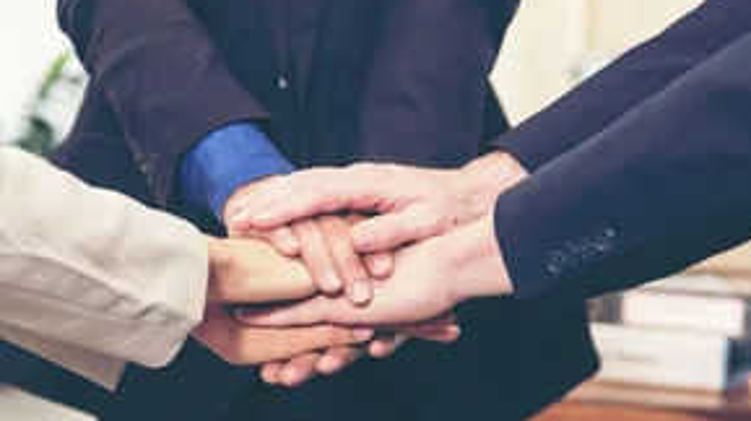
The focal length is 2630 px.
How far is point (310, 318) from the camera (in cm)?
215.4
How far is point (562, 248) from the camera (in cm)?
190.7
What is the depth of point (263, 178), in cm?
219.9
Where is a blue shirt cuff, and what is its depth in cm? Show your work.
Location: (227, 165)
Opposite edges: (183, 191), (271, 141)
Size in the image = sqrt((271 - 183)**2 + (191 - 141)**2) = 101 px
True size ~ 8.6 cm
Distance = focal length * true size / size in the image = 2630 * 8.6 / 101 = 223.9 cm
